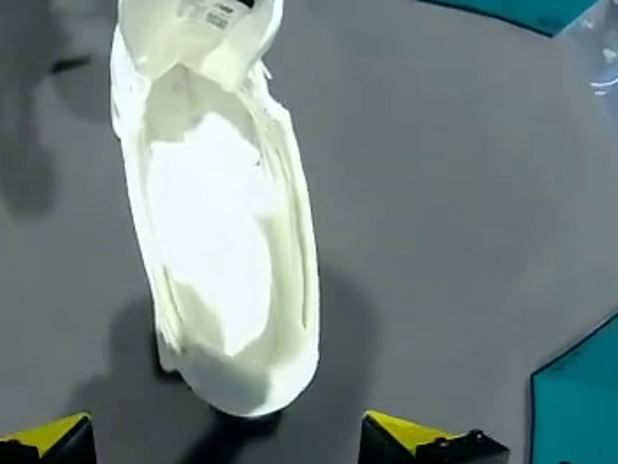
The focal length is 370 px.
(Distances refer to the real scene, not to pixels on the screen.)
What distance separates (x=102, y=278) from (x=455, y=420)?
29.5cm

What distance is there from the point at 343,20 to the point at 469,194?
197 mm

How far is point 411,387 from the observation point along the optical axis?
260 millimetres

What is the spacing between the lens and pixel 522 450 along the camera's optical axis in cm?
28.0

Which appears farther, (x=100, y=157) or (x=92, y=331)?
(x=100, y=157)

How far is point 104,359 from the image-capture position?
0.206 m

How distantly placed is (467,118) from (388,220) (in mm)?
151

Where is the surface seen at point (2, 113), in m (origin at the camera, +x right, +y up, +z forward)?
(-0.241, 0.112, 0.220)

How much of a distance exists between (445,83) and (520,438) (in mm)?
346

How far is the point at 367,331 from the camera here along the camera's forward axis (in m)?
0.259

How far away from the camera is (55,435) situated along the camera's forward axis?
2.72 inches

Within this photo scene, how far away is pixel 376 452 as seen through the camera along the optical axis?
9.2 cm

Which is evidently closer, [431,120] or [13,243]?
[13,243]

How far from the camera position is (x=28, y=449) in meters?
0.056

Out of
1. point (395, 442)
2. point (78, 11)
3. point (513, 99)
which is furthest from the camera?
point (513, 99)

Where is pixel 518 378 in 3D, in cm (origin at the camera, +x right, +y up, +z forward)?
(20.5, -12.4, 29.1)

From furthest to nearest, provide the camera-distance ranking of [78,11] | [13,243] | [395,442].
[78,11], [13,243], [395,442]

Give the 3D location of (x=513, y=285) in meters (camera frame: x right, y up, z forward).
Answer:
(0.192, -0.041, 0.307)

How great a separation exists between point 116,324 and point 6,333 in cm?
8.8

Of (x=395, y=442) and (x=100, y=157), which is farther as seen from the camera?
(x=100, y=157)

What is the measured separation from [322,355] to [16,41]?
1.262ft

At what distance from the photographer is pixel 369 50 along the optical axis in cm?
31.9

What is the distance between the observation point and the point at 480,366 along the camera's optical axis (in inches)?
11.04
